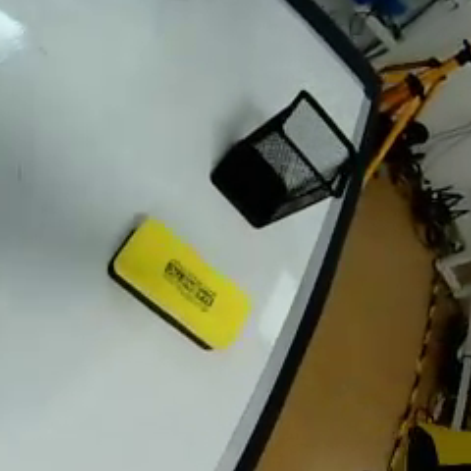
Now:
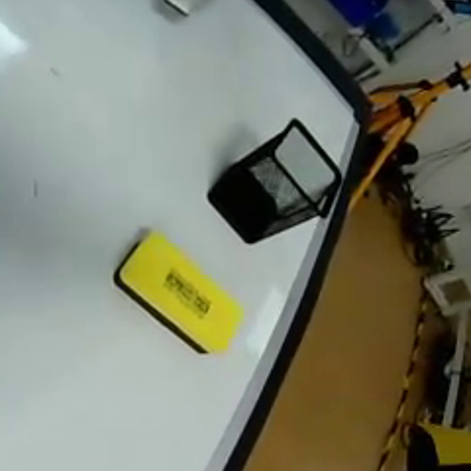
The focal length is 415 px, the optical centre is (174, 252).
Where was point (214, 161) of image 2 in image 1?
[218, 140]
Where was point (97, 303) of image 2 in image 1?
[95, 298]
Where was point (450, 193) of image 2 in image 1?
[461, 173]
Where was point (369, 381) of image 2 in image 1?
[382, 366]
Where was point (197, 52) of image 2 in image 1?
[196, 25]
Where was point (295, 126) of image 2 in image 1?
[304, 98]
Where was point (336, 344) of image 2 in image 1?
[348, 329]
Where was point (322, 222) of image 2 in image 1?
[336, 203]
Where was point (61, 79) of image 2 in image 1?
[48, 57]
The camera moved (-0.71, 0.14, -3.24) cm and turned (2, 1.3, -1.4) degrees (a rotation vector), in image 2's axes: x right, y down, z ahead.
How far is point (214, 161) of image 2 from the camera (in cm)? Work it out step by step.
Same point in image 1: (218, 140)
Lens distortion: small
With the camera's turn undone = (218, 140) rotated by (-2, -1.3, 1.4) degrees = (211, 157)
Parallax in y = 157 − 161 = -4 px, too small to triangulate
Estimated depth ≈ 43.5 cm
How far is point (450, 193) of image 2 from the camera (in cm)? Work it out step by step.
Same point in image 1: (461, 173)
Lens distortion: too large to triangulate
Estimated depth ≈ 233.2 cm
